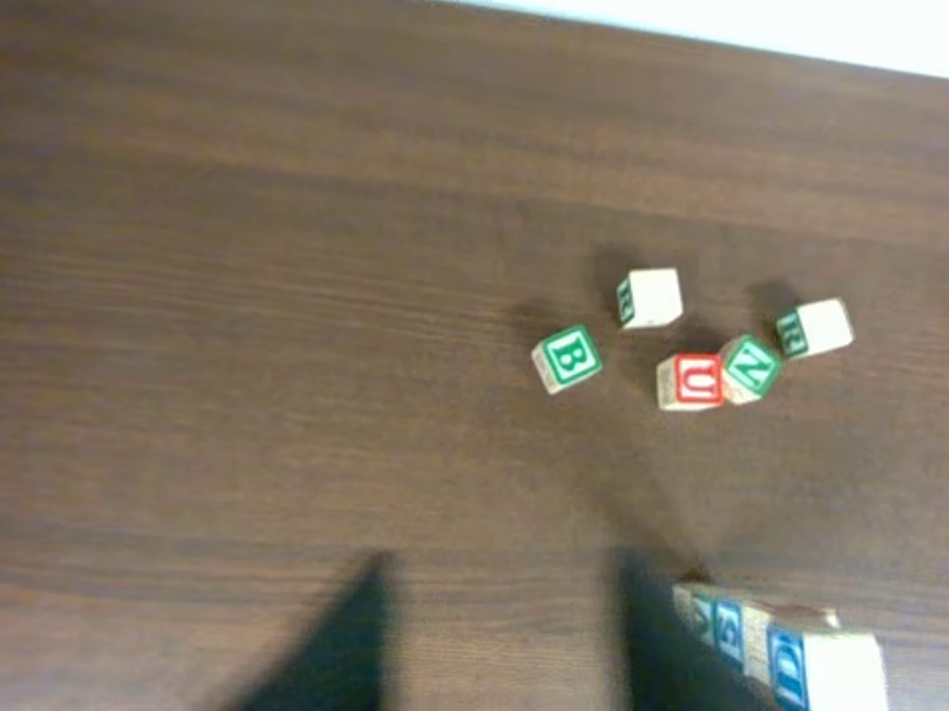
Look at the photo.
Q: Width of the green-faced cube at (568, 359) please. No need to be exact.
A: 4 centimetres, roughly.
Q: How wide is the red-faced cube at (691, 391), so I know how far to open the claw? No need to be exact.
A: About 4 centimetres, judging by the image.
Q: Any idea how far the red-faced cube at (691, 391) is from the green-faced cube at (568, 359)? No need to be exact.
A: They're about 8 centimetres apart.
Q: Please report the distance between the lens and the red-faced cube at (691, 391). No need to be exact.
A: Maybe 39 centimetres.
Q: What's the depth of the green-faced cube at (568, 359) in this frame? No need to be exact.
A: Looks like 39 centimetres.
